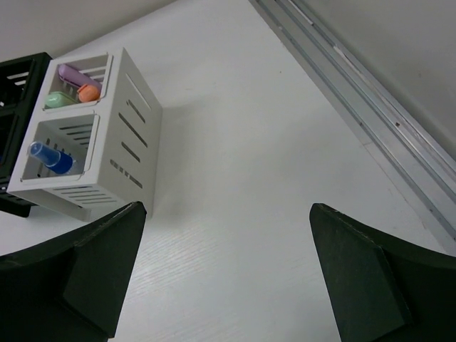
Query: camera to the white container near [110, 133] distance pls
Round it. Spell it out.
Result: Thirty centimetres
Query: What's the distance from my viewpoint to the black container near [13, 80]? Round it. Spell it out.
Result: Forty centimetres
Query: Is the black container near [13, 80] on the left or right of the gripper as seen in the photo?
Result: Left
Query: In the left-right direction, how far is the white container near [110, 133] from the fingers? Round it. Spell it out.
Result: Left by twelve centimetres
